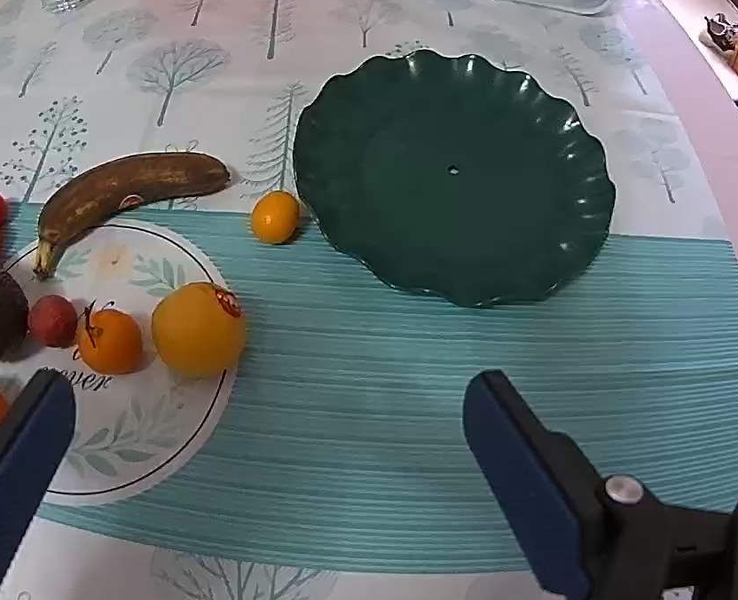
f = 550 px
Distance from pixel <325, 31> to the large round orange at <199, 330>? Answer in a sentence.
The real-world distance between the large round orange at <199, 330> and pixel <325, 31> is approximately 13.7 inches.
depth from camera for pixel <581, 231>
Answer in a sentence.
Seen from the camera, pixel <581, 231> lies at a depth of 14.0 inches.
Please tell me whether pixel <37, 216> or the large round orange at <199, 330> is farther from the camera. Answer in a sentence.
In this photo, of pixel <37, 216> and the large round orange at <199, 330>, the more distant one is pixel <37, 216>.
